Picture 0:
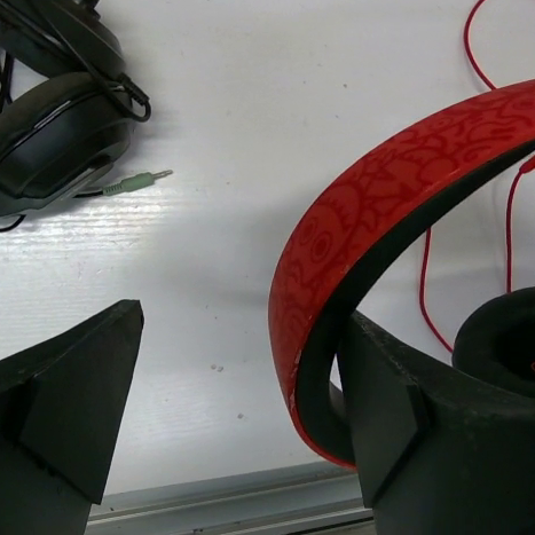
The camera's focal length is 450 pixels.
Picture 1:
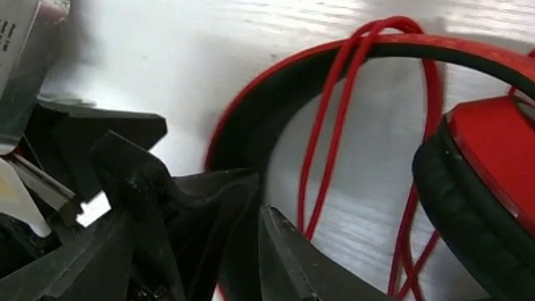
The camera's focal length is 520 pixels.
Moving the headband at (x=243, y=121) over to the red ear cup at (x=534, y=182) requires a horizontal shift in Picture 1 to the right.
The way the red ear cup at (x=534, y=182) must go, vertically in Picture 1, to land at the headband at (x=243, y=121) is up.
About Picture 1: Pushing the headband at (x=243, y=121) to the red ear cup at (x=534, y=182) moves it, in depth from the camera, closer
